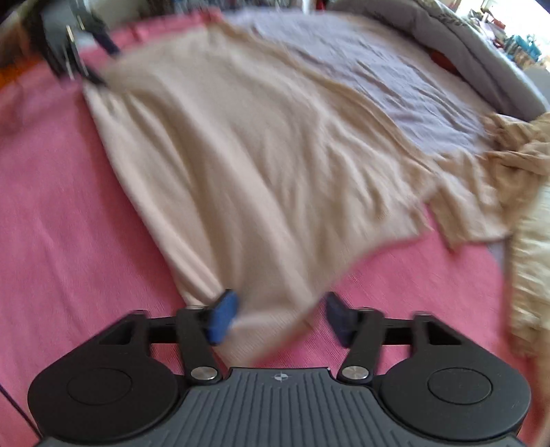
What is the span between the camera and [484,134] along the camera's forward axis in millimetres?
309

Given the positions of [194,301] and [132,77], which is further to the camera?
[132,77]

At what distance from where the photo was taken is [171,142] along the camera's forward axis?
157 millimetres

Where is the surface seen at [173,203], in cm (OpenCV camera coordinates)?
(-6.3, -2.0, 14.2)

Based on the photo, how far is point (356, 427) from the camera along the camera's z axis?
0.038 meters

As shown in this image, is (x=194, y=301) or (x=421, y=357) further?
(x=194, y=301)

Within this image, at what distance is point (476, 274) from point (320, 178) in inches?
6.44

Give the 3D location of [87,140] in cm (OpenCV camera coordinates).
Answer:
(-16.5, -8.2, 16.3)

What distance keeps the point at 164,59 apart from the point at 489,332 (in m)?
0.423

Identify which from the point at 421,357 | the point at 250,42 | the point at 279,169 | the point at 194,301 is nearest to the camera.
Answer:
the point at 421,357

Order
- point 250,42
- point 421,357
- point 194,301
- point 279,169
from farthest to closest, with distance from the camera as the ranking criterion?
point 250,42
point 279,169
point 194,301
point 421,357

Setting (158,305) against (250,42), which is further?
(250,42)

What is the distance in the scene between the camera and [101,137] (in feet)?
0.535

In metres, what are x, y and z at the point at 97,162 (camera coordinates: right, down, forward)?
(-0.141, -0.057, 0.157)

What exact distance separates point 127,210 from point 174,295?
0.067 metres

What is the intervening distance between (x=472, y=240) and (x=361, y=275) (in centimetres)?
12.6

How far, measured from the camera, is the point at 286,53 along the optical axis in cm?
24.8

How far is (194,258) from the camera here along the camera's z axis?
0.430ft

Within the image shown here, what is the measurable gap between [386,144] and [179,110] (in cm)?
17.5

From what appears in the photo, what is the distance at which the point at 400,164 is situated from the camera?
19.8 cm

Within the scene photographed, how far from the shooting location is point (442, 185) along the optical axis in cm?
20.1

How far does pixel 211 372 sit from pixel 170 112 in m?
0.189

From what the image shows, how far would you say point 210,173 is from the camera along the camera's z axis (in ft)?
0.484
